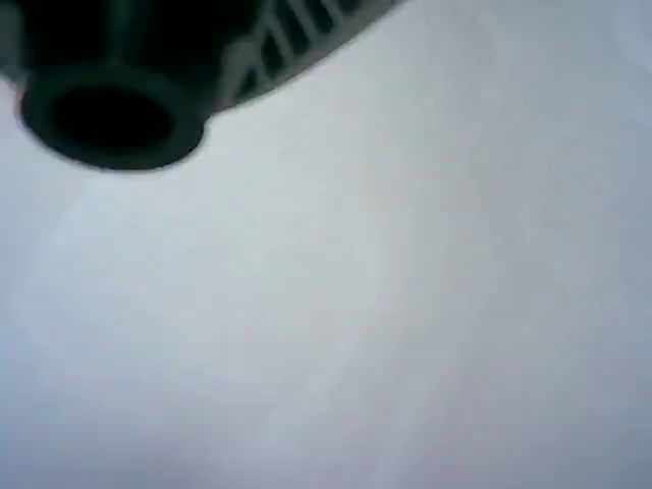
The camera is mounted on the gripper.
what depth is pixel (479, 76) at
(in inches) 6.9 in
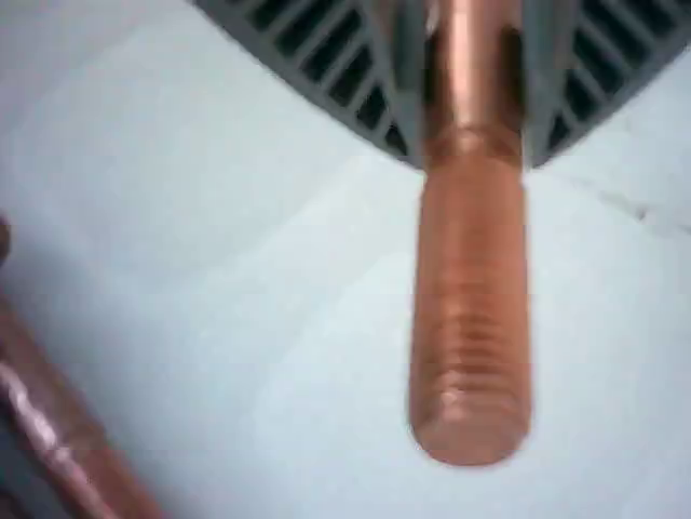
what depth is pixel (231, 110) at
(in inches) 6.6 in
